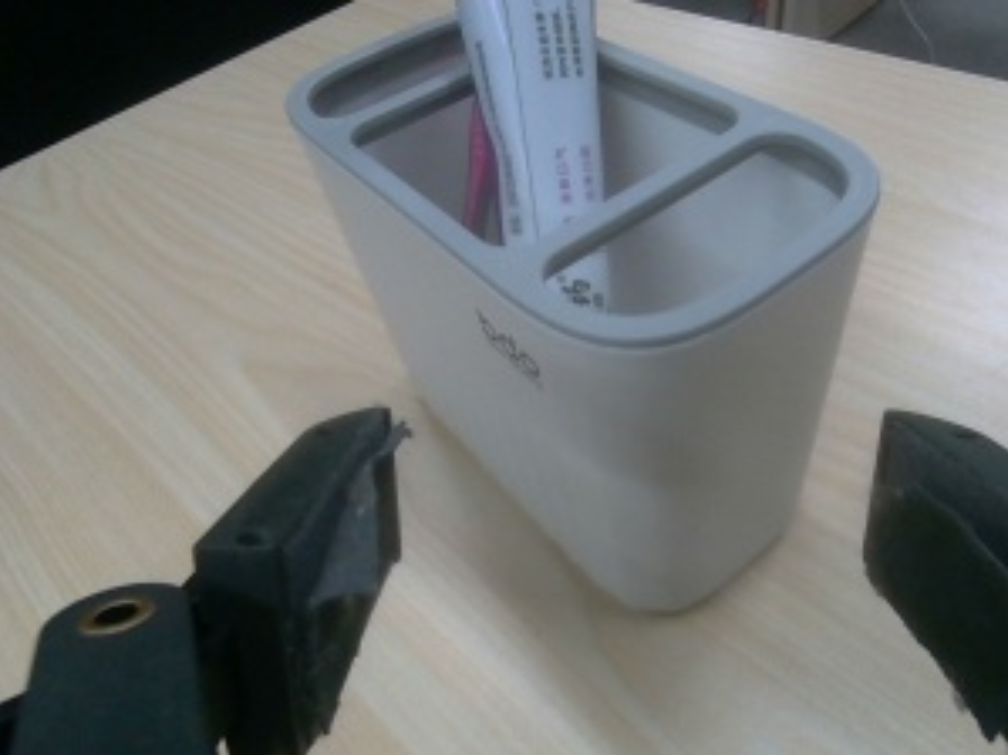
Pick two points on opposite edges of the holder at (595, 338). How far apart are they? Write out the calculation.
Physical size ≈ 13.8 cm
Opposite edges: (350, 252), (829, 381)
Size in the image = √((829 - 350)² + (381 - 252)²) = 496 px
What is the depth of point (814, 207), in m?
0.159
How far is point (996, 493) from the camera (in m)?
0.076
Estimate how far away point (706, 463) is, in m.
0.162
